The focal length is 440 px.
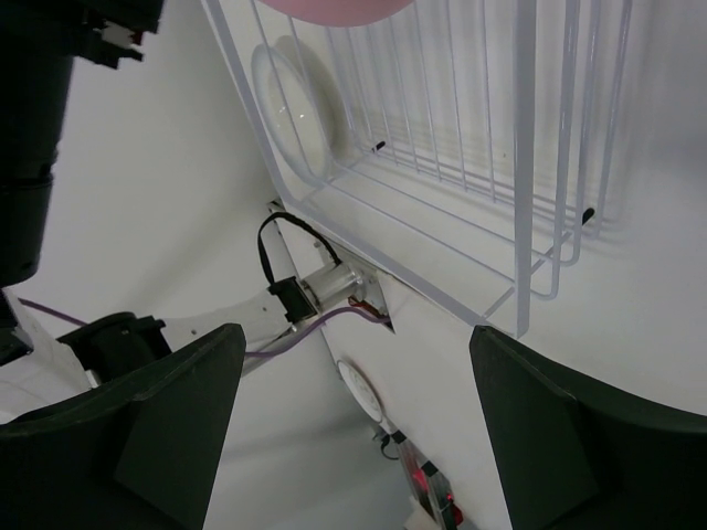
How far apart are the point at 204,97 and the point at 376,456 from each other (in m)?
1.359

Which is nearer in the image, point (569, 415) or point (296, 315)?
point (569, 415)

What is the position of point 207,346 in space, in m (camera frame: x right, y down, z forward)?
(-0.042, 0.021, 0.118)

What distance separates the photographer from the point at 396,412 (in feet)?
3.219

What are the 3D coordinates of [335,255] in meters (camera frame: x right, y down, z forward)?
(-0.044, -0.025, 0.733)

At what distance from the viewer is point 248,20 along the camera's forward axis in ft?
1.899

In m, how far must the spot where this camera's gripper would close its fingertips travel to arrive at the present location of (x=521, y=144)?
0.100

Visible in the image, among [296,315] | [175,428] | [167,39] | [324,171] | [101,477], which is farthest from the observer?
[167,39]

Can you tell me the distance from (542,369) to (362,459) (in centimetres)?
165.0

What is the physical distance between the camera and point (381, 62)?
393 millimetres

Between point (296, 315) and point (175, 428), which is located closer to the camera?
point (175, 428)

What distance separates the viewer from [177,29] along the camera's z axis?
2.547 ft

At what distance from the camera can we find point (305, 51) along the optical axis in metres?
0.490

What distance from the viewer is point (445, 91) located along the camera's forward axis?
13.60 inches

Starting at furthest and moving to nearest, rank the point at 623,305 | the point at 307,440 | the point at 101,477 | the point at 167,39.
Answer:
1. the point at 307,440
2. the point at 167,39
3. the point at 623,305
4. the point at 101,477

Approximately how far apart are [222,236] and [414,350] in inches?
20.88

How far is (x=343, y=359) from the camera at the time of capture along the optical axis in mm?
1160

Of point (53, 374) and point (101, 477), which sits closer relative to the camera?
point (101, 477)

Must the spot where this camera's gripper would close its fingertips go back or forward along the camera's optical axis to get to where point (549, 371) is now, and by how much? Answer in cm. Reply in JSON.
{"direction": "back", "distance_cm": 5.1}

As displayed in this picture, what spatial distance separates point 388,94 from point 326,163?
169 millimetres

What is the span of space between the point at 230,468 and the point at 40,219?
1.253 metres

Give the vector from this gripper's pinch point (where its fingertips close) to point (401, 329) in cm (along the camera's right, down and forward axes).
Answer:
(6.6, 7.2, 53.7)

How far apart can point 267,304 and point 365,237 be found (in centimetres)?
17.0

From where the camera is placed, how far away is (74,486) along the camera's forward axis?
6.2 cm

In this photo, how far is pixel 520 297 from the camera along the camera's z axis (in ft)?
0.718

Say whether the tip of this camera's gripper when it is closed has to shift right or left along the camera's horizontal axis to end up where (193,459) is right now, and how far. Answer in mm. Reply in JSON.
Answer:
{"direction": "left", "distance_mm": 38}

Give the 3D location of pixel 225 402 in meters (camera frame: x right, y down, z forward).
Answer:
(-0.041, 0.040, 0.130)
